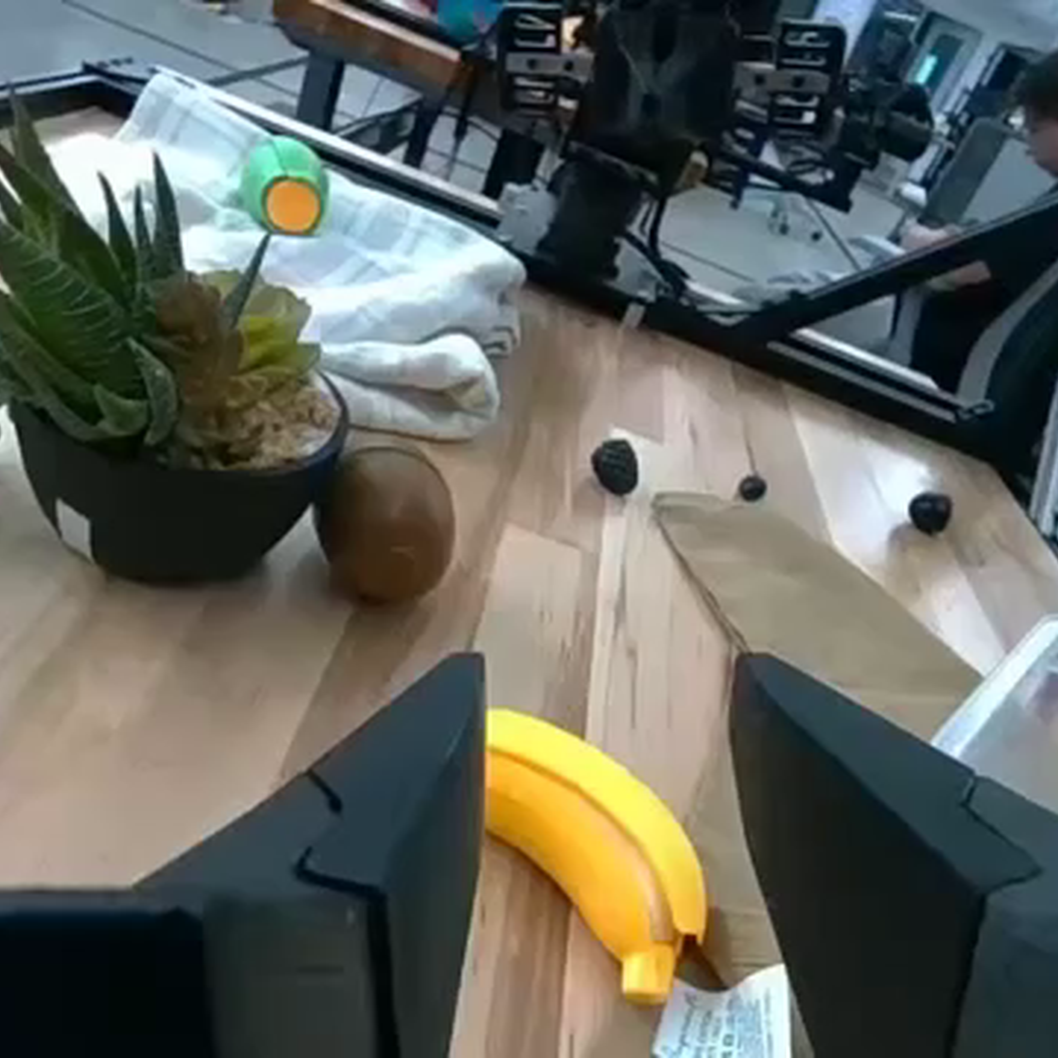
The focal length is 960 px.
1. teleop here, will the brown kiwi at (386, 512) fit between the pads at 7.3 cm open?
Yes
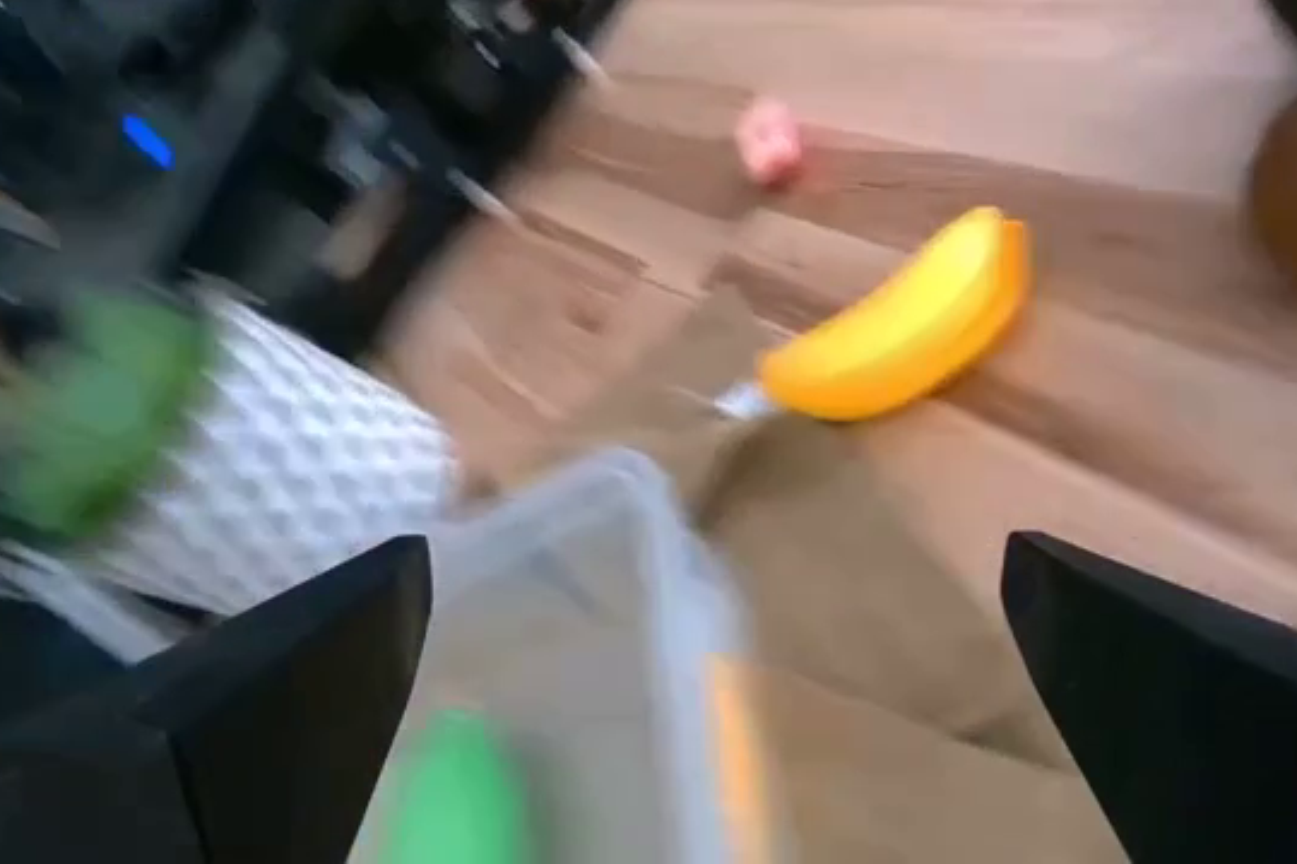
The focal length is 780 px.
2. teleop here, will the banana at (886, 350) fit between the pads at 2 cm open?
No
